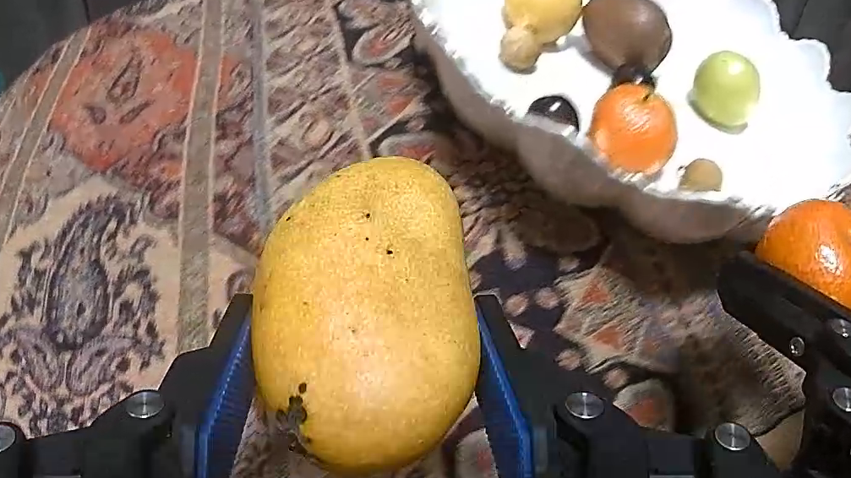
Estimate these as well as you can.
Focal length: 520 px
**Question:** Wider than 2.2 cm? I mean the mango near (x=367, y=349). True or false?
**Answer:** true

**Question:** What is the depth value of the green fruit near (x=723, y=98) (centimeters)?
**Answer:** roughly 25.5 cm

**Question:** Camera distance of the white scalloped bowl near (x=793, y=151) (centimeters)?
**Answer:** roughly 23.2 cm

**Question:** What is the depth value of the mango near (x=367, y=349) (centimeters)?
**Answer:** roughly 8.5 cm

